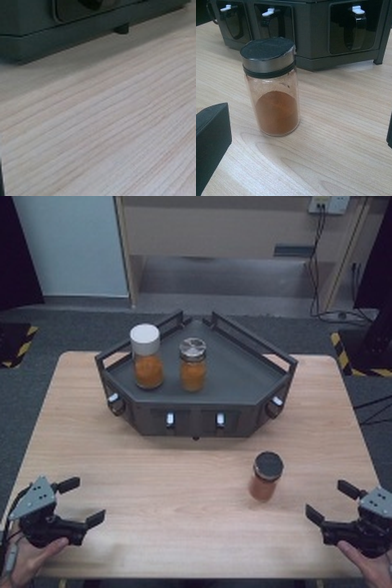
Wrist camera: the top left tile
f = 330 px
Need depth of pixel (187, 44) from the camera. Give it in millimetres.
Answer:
353 millimetres.
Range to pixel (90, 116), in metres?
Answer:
0.239 metres.
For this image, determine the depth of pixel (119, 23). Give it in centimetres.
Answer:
35.0 centimetres.
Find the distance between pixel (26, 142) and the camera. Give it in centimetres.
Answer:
21.2 centimetres.
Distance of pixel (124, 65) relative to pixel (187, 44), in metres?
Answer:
0.091 metres.
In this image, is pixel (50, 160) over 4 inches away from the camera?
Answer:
Yes.
